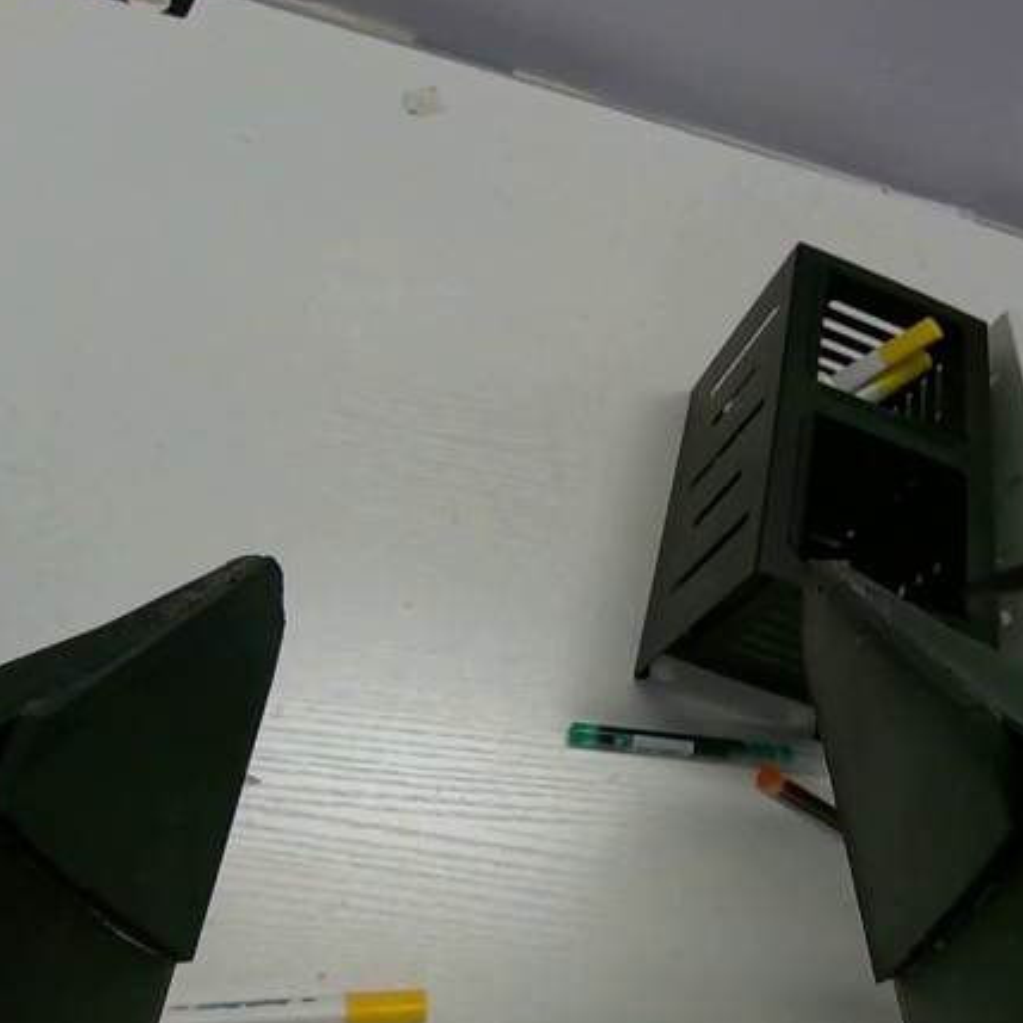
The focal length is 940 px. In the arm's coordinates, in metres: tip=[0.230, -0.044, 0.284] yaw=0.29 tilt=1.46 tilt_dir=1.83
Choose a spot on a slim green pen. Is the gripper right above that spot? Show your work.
Slim green pen: pixel (585, 735)
Going straight down, the gripper lands at: (325, 876)
Gap right in the image ≈ 0.106 m
Gap up in the image ≈ 0.066 m
Image right, in the arm's axes = (cos(yaw), sin(yaw)) = (cos(0.29), sin(0.29)) = (0.958, 0.286)
Image up, in the arm's axes = (-sin(yaw), cos(yaw)) = (-0.286, 0.958)
Move = gap right × image right + gap up × image up = 0.106 × (0.958, 0.286) + 0.066 × (-0.286, 0.958) = (0.083, 0.094) m
Target = tip + move = (0.230, -0.044) + (0.083, 0.094) = (0.313, 0.050) m
Distance to move = √(0.083² + 0.094²) = 0.125 m
Lined up (within 0.02 m)? 0.125 ≥ 0.02, so no
